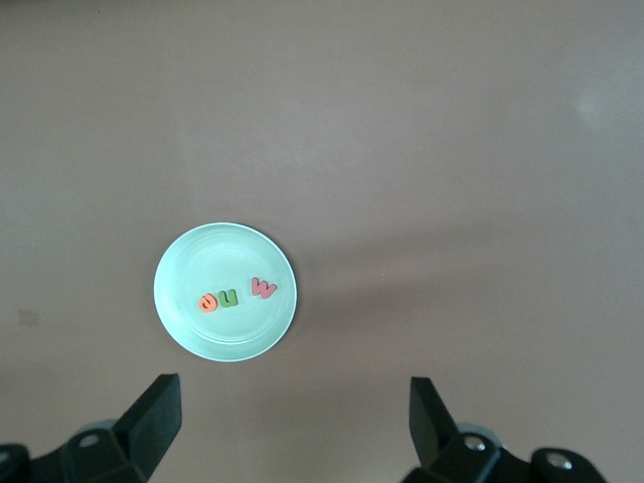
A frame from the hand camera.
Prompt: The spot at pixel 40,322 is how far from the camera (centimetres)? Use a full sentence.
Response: In camera coordinates, the spot at pixel 40,322 has a depth of 57.6 cm.

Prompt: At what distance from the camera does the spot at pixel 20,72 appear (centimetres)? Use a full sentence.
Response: The estimated depth of the spot at pixel 20,72 from the camera is 53.0 cm.

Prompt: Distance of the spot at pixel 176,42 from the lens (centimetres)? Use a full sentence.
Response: Looking through the camera, the spot at pixel 176,42 is about 52.2 cm away.

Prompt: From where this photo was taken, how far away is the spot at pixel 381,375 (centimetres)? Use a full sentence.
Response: In camera coordinates, the spot at pixel 381,375 has a depth of 57.4 cm.

